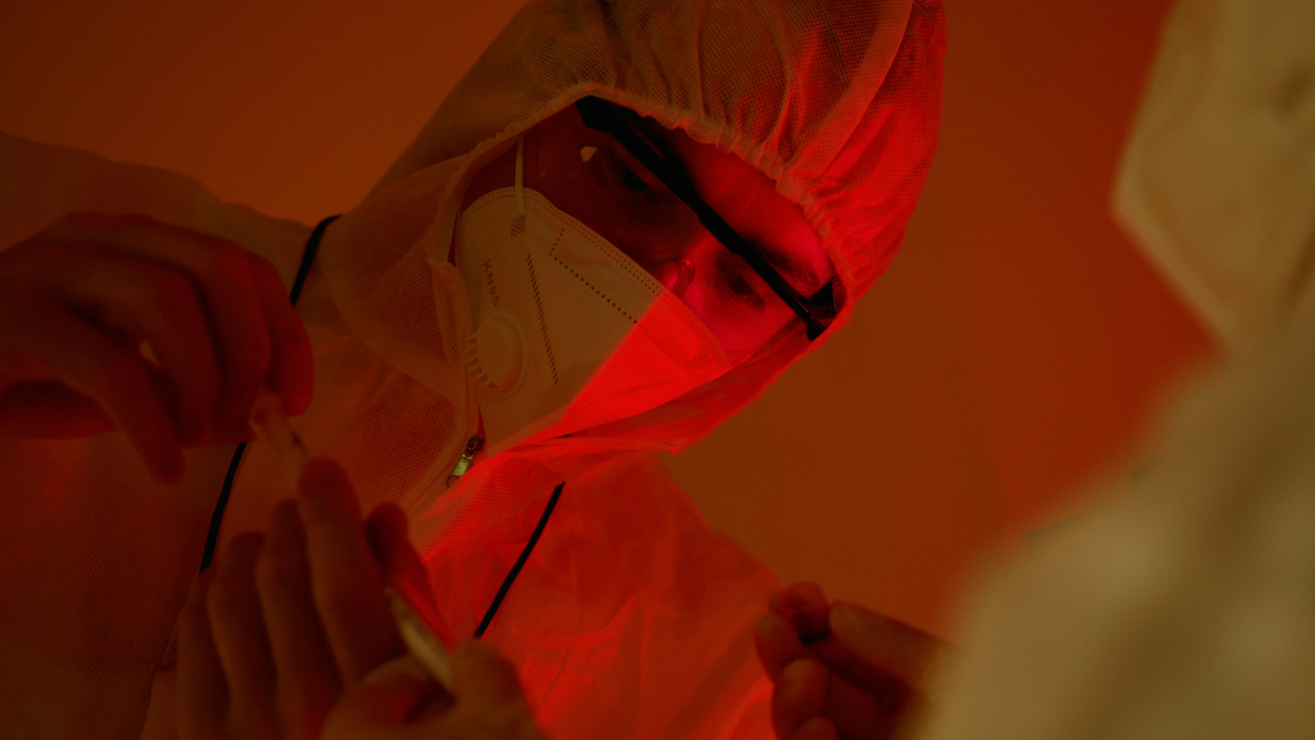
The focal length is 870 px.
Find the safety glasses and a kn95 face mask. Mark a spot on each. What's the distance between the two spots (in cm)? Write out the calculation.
Safety glasses: pixel (705, 214), depth: about 37.5 cm
Kn95 face mask: pixel (567, 324), depth: about 37.5 cm
Difference across the image: about 7.6 cm
Depth difference = 37.5 - 37.5 = 0.0 cm
Straight-line distance = sqrt(difference across the image^2 + depth difference^2) = sqrt(7.6^2 + 0.0^2) = 7.6 cm
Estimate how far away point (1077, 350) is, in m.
0.555
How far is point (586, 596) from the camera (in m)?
0.418
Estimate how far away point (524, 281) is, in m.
0.378
